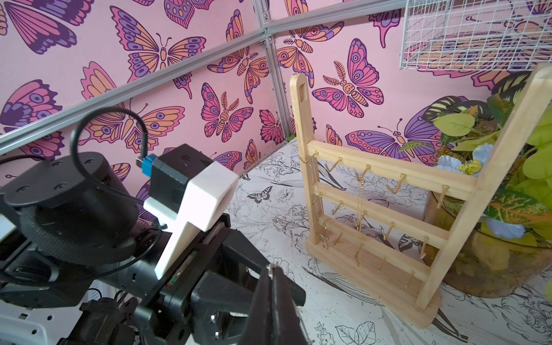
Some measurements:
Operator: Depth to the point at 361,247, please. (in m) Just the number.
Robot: 0.358
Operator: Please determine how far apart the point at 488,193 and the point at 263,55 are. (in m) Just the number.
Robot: 0.729
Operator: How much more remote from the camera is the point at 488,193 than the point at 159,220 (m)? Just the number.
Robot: 0.053
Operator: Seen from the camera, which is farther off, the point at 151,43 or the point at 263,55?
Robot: point at 263,55
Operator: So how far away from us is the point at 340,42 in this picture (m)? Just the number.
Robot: 0.530
